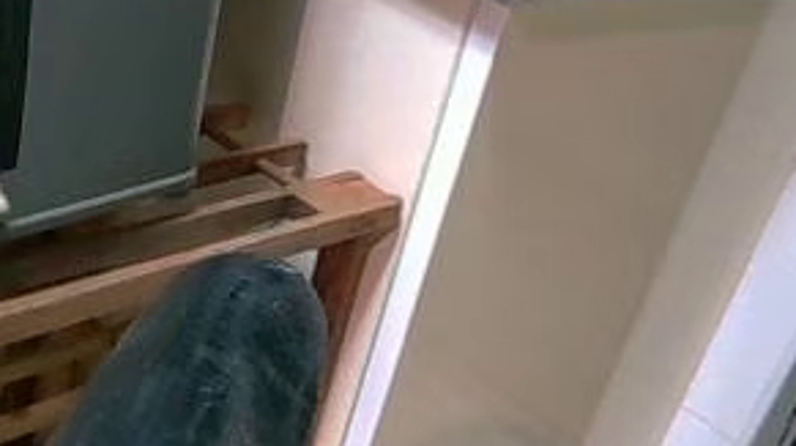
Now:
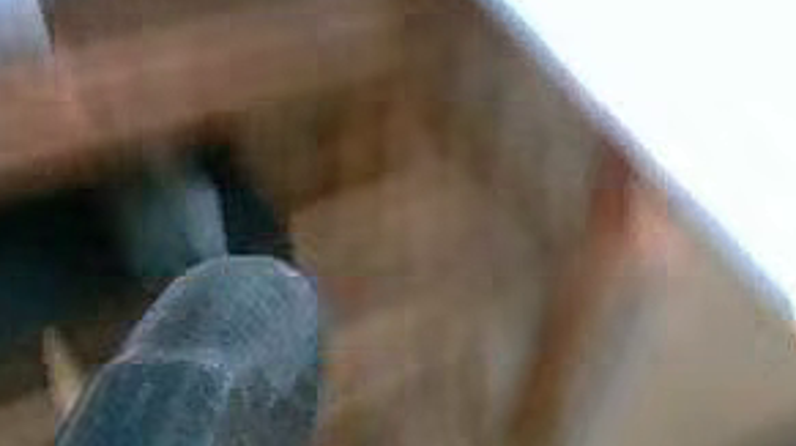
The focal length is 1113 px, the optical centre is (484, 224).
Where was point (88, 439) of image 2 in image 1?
on the gripper
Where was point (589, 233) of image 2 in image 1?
out of view
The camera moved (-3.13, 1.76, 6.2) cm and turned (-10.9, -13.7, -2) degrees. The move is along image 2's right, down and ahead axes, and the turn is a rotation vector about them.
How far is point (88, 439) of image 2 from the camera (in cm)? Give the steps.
Match in image 1: it moves with the camera, so can't triangulate
Estimated depth ≈ 6.7 cm
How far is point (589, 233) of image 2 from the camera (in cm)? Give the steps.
Match in image 1: out of view, so can't triangulate
Estimated depth ≈ 56.6 cm
